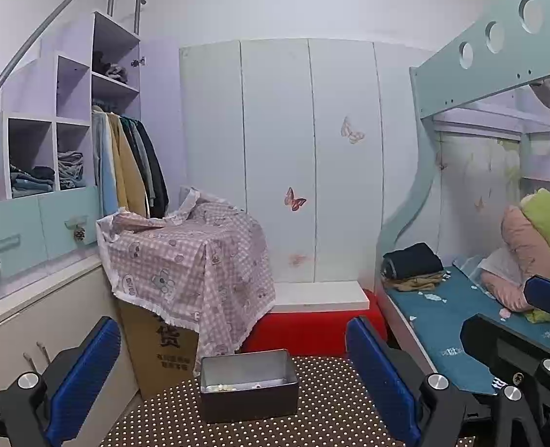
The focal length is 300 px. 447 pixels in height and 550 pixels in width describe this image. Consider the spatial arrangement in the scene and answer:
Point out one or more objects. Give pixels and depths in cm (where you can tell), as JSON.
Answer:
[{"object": "bunk bed", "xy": [440, 316], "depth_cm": 117.4}, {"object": "grey metal box", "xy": [249, 386]}]

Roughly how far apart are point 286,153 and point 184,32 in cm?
101.7

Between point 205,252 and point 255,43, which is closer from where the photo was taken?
point 205,252

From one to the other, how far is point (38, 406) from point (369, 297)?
1747mm

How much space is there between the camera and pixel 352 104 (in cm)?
160.2

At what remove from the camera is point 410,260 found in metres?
1.504

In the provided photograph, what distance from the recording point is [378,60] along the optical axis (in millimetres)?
1539

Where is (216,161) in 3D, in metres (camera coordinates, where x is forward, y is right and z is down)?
(1.689, -0.329, -0.362)

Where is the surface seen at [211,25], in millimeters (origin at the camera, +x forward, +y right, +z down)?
(1544, -351, -1231)

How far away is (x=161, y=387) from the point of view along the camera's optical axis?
1.156 metres

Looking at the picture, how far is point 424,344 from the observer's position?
1010 mm

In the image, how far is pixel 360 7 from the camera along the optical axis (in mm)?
1481

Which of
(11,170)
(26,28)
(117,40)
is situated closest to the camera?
(11,170)

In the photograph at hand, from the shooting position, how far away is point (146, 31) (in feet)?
5.072

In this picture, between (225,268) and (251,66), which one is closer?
(225,268)

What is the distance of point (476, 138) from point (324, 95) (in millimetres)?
1033

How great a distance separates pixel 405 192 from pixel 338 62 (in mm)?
851

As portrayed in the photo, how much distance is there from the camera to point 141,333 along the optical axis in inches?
43.74
